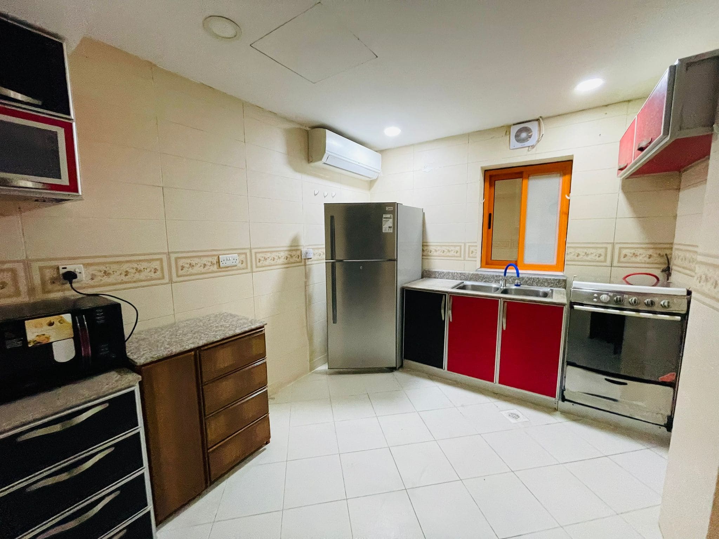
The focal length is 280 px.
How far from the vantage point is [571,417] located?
2084mm

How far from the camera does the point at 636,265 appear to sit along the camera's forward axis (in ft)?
7.32

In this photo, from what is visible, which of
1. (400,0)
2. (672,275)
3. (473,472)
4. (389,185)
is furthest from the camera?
(389,185)

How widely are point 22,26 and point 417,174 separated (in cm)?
290

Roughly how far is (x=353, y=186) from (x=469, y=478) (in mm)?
2858

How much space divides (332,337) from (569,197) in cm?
253

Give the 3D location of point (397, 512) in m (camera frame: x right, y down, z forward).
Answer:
(0.19, 1.21, 1.37)

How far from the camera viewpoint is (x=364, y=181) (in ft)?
11.4

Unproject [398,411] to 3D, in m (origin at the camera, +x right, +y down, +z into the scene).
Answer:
(0.31, 1.12, 2.18)

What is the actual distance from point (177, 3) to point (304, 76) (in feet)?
2.40

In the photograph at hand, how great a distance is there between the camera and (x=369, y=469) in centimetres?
162

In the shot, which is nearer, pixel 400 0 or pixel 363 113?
pixel 400 0

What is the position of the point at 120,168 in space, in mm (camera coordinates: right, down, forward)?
(-1312, -551, 1513)

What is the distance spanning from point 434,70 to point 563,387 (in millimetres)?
2449

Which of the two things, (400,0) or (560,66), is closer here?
(400,0)

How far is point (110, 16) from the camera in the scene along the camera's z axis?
4.12 feet

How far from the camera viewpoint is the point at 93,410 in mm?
1040

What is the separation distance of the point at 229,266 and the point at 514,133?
9.22ft

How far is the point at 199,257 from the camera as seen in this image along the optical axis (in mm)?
1886

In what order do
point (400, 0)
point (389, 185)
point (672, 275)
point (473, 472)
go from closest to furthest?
point (400, 0) < point (473, 472) < point (672, 275) < point (389, 185)

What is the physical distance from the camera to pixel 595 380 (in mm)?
1979

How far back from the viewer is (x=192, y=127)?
1.82 metres

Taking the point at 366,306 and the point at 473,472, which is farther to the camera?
the point at 366,306
